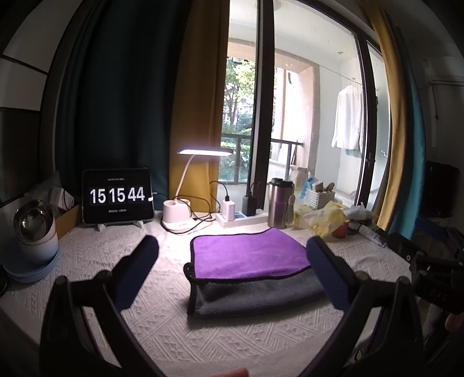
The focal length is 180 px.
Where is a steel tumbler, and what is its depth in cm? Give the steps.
Position in the image: (279, 203)
Endpoints: (268, 203), (293, 203)
Apparent size = 293 − 268 = 25 px
True size ≈ 8.1 cm
Distance from the camera = focal length × true size / apparent size = 180 × 8.1 / 25 = 58.3 cm
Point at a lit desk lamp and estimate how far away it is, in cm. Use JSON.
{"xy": [184, 202], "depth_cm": 55.9}
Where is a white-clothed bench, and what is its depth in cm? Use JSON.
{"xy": [174, 333], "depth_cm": 18.7}
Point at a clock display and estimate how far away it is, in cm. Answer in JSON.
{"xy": [117, 195], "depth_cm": 48.5}
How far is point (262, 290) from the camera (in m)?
0.284
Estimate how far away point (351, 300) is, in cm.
5.6
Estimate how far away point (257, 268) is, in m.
0.366
